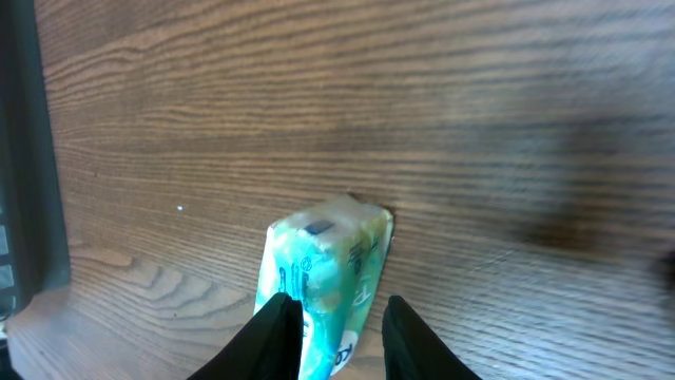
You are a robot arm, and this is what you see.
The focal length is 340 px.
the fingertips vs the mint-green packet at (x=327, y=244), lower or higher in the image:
lower
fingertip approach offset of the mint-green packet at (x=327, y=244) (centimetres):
1.2
